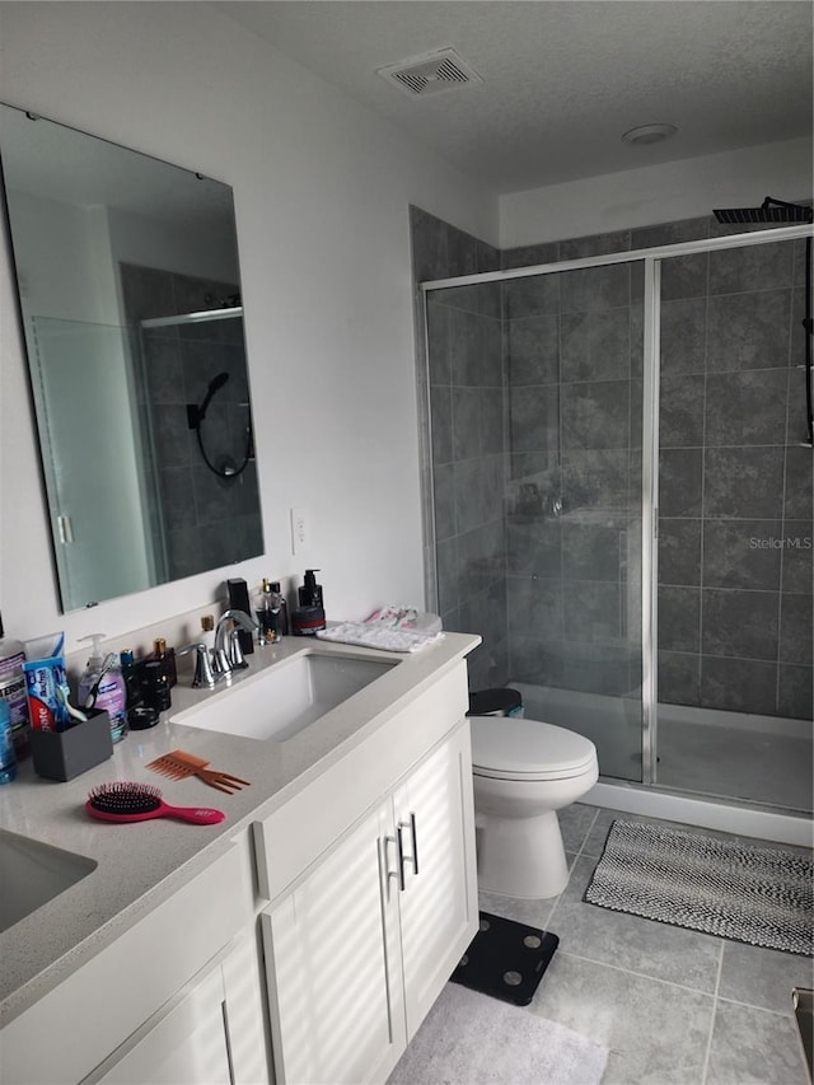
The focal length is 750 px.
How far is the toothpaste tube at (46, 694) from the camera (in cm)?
127.8
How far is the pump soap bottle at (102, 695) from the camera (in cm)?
141.0
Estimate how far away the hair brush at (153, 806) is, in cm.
112.5
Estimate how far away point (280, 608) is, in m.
2.018
